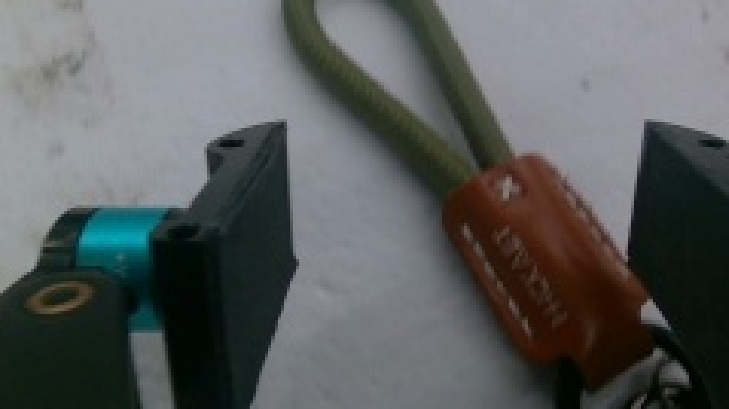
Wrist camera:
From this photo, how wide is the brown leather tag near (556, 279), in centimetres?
~2.3 cm.
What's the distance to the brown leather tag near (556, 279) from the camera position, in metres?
~0.108 m.
